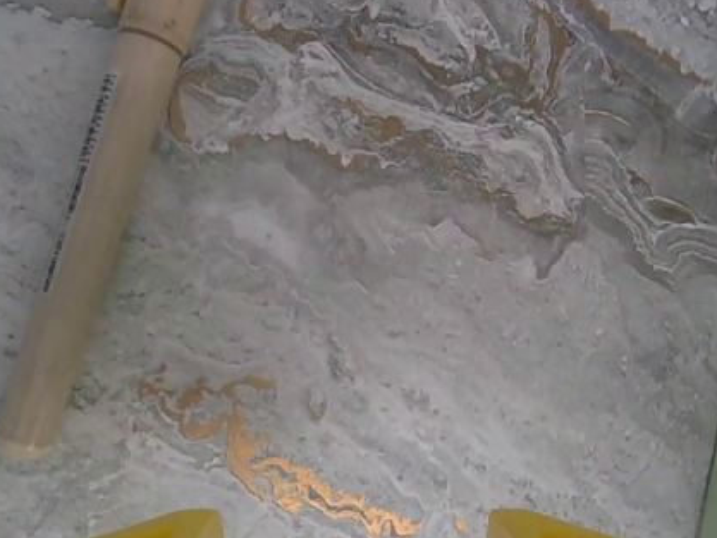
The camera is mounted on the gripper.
Question: The surface at (547, 298) and the surface at (217, 122): which one is nearer to the camera? Tell me briefly.
Answer: The surface at (217, 122) is the nearer one.

Question: Compared with the surface at (262, 153), is the surface at (537, 456) closer to the camera? Write 1 for yes and 0 for no.
Answer: 0

Question: Tell me which of the surface at (673, 346) and the surface at (147, 141) sits nearer to the lens. Tell me briefly.
Answer: the surface at (147, 141)

Question: Would you say the surface at (439, 191) is behind the pen @ (114, 172), depth-wise, from the camera's view? Write 1 for yes and 0 for no.
Answer: 1

Question: Find the real distance, not the image one, between the pen @ (114, 172) and the surface at (262, 153). [m] Tell me briefly.
Answer: 0.032 metres

